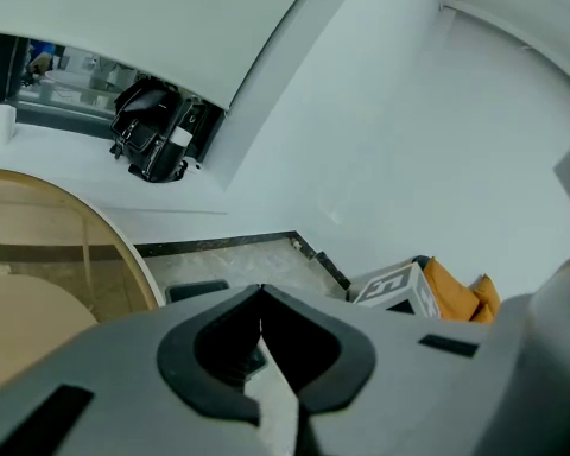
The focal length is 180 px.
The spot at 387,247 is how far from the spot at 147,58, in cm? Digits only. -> 168.8
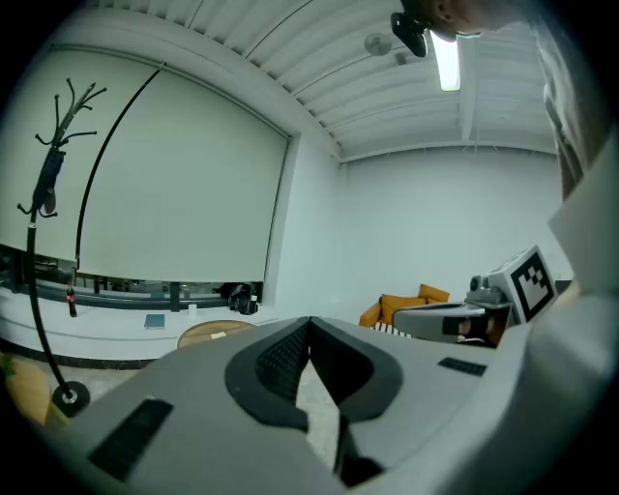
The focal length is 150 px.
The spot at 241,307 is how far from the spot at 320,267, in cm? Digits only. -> 120.3
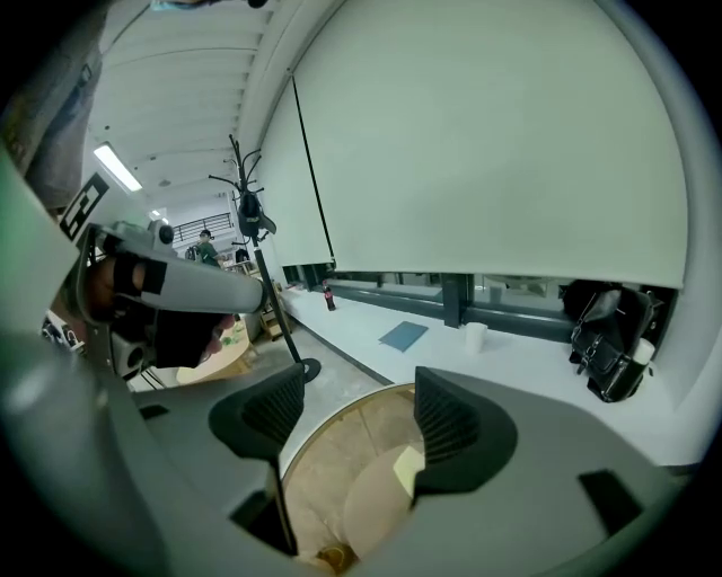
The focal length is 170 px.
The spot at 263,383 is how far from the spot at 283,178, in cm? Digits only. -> 198.0
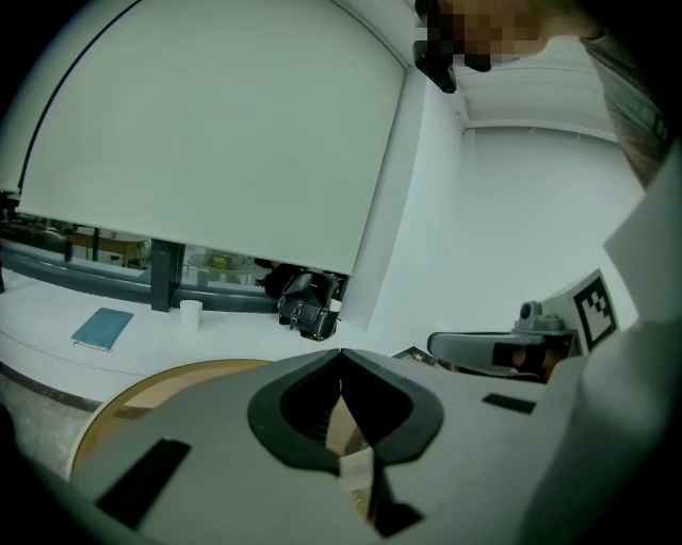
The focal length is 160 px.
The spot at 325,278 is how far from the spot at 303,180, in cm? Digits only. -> 44.5
